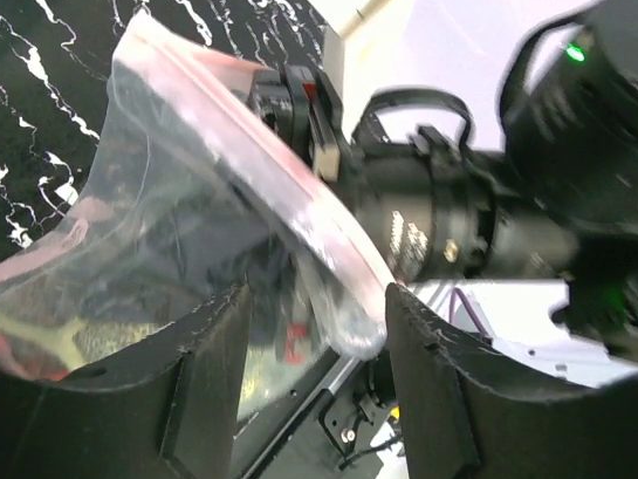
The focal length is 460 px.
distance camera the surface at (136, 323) It's roughly 20.1 cm from the lens.
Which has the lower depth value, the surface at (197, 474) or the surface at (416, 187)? The surface at (197, 474) is nearer the lens.
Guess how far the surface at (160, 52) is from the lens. The surface at (160, 52) sits about 12.2 cm away.
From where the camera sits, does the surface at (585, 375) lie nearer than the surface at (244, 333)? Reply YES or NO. NO.
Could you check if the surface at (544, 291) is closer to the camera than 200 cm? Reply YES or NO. YES.
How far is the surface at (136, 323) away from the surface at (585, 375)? It's about 35.5 cm.
